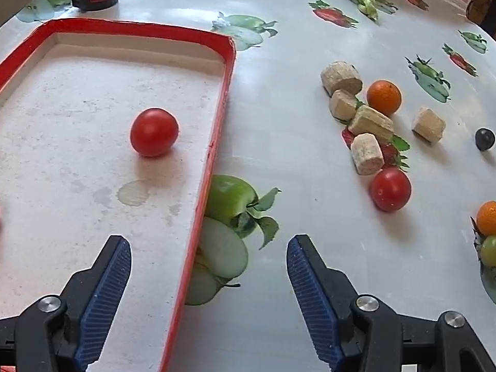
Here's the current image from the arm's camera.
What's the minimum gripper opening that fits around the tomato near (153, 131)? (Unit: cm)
3.1 cm
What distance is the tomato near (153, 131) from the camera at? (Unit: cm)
20.5 cm
